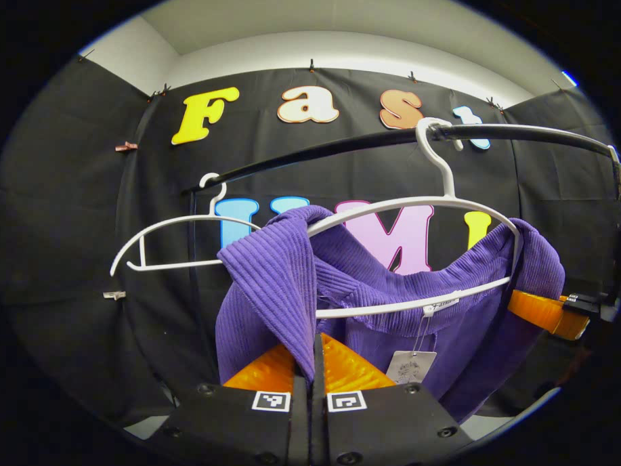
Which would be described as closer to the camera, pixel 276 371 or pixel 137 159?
pixel 276 371

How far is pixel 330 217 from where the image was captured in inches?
6.04

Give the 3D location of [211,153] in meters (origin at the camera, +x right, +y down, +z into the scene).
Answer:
(-0.385, -0.353, 0.731)

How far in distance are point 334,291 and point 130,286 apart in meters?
0.986

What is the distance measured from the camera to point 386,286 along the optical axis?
7.31 inches

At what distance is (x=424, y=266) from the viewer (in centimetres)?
63.0

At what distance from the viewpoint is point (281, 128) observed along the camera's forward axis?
735 mm

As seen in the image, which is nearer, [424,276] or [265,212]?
[424,276]

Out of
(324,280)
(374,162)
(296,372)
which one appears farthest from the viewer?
(374,162)

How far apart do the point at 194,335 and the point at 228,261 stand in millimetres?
907

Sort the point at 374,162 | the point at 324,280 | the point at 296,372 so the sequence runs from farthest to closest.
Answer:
the point at 374,162 > the point at 324,280 > the point at 296,372

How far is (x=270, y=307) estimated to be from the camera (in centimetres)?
8.3

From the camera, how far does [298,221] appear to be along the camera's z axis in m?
0.119

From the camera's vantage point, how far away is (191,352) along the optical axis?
2.334 feet

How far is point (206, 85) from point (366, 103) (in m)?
0.801

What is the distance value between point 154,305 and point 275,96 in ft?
3.759

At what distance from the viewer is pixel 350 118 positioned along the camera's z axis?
735 millimetres

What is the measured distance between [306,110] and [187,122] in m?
0.529

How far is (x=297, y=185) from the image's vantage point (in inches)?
27.29

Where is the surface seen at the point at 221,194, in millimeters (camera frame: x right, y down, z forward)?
(-183, -89, 410)

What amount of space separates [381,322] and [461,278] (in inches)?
4.51

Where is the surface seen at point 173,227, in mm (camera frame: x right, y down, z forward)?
(-538, -26, 726)
